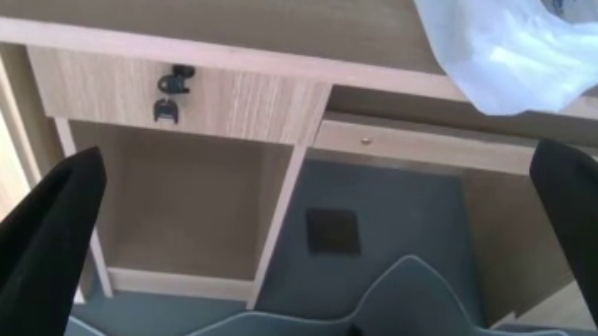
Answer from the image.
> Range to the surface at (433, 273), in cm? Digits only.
117.7
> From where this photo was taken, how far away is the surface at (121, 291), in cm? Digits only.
102.6
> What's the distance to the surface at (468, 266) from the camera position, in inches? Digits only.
47.3
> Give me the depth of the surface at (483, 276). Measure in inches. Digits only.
45.5
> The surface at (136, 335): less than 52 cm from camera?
no
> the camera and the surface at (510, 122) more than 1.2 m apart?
no
